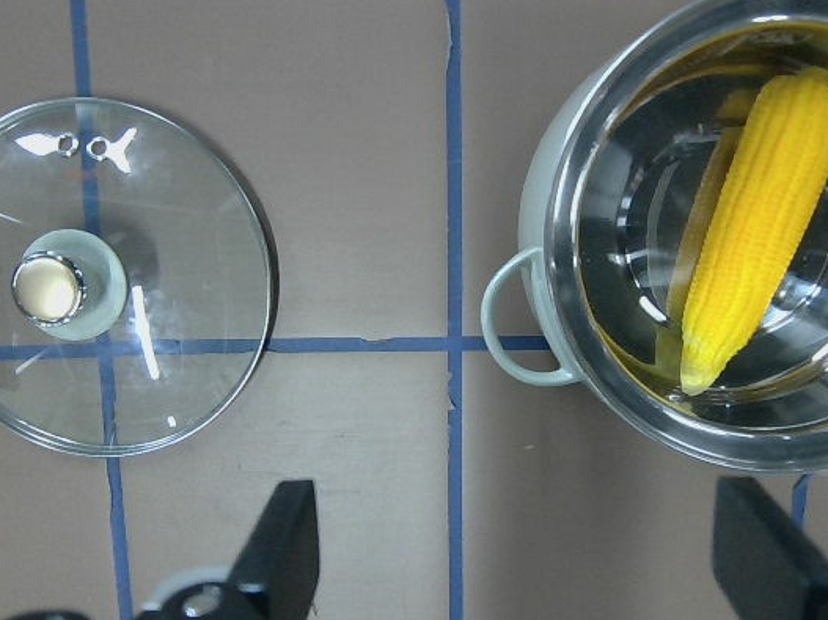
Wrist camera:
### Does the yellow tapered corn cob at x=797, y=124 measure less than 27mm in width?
no

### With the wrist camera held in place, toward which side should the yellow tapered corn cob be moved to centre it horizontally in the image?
left

